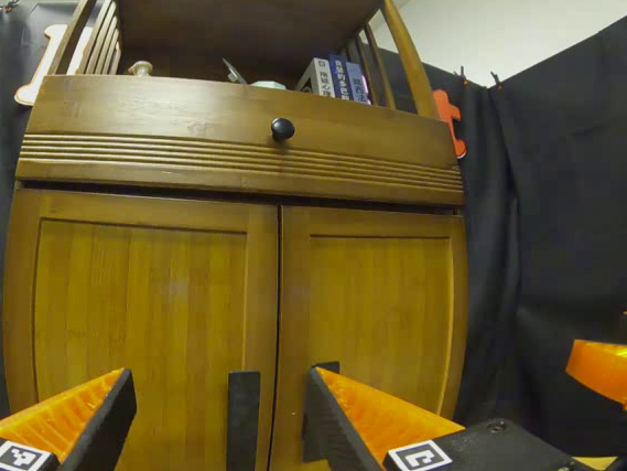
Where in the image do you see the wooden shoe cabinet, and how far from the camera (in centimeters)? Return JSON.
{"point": [239, 250], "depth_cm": 32.2}
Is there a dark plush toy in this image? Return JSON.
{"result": false}
